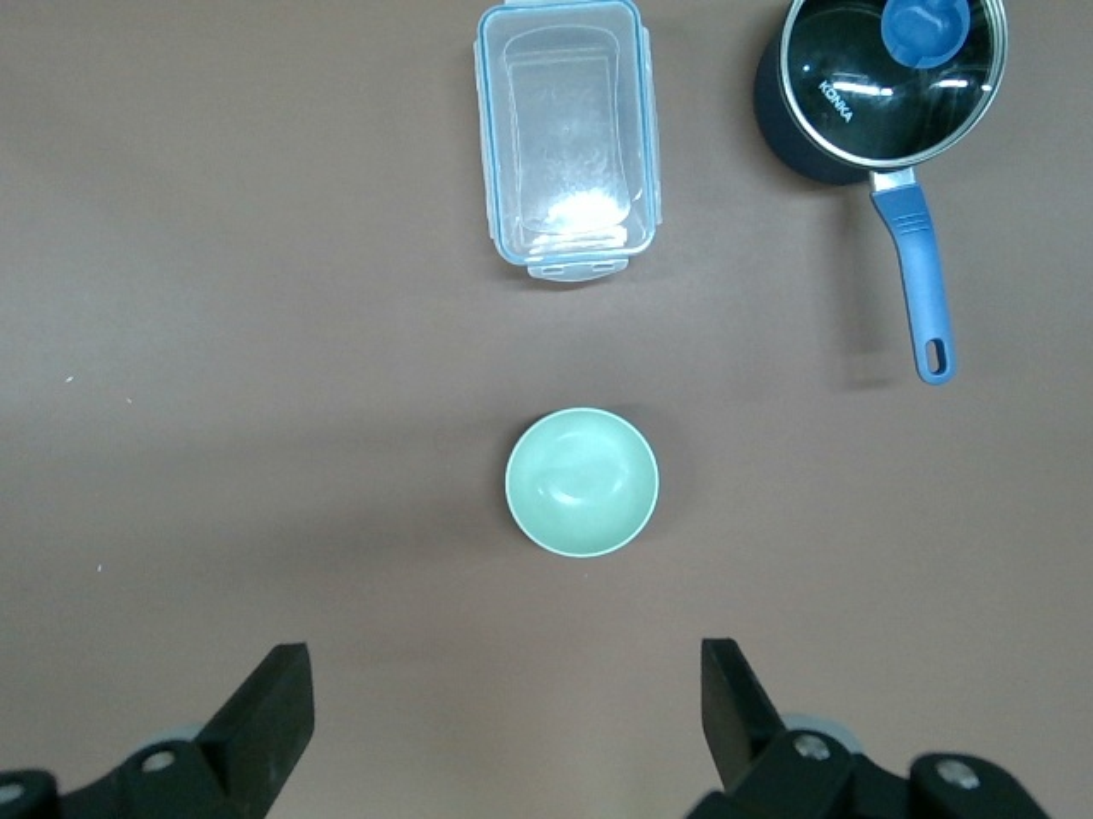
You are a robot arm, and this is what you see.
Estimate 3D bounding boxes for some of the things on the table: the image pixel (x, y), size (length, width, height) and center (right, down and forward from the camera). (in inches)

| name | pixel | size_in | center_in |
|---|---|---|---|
| mint green bowl | [581, 482] | [5.3, 5.2, 1.2] | [1.2, 2.6, 24.3] |

